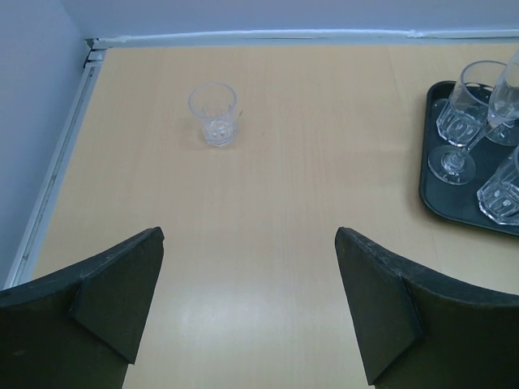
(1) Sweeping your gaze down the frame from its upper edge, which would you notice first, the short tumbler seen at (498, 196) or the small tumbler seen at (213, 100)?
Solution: the small tumbler
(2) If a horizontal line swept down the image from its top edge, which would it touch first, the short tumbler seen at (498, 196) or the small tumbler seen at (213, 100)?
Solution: the small tumbler
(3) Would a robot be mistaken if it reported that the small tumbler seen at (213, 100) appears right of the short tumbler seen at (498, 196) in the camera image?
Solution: yes
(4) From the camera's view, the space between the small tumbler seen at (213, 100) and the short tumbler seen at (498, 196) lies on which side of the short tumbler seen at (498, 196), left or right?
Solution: left
